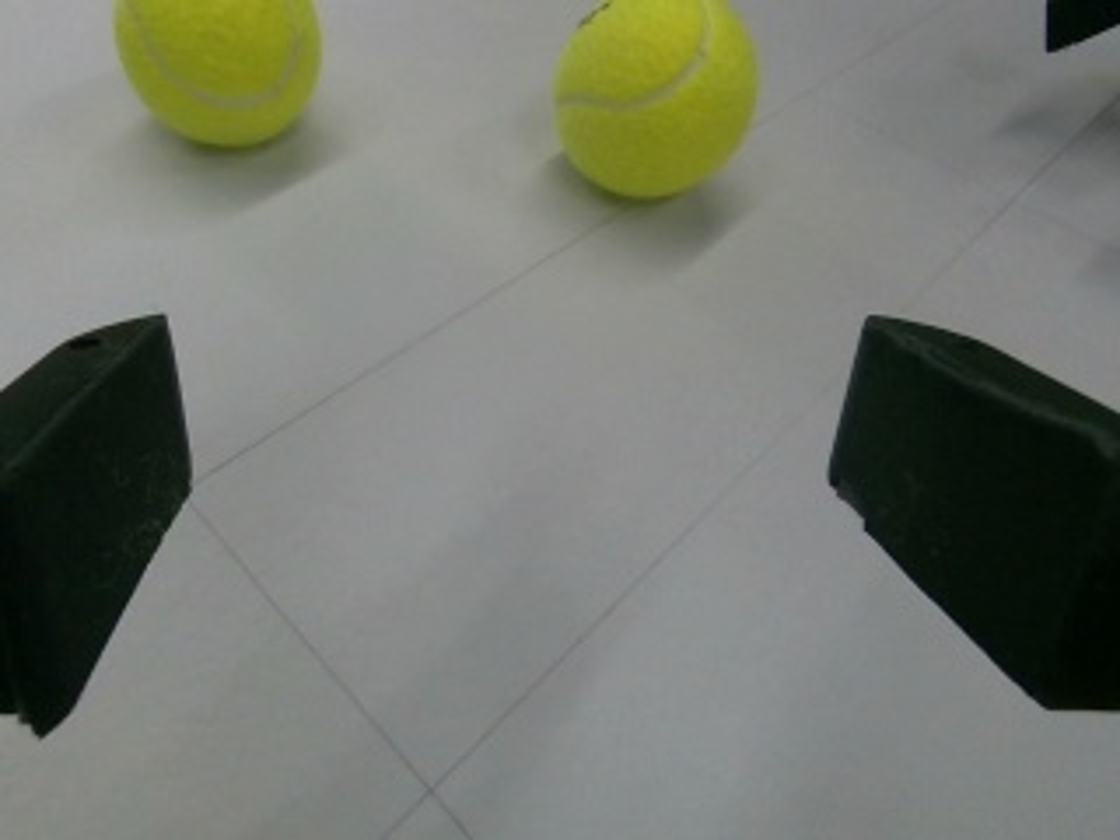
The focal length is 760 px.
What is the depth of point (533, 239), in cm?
25.6
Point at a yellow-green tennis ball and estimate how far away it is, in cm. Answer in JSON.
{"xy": [222, 57], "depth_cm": 22.8}
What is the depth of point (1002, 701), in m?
0.174
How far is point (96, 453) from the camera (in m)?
0.076
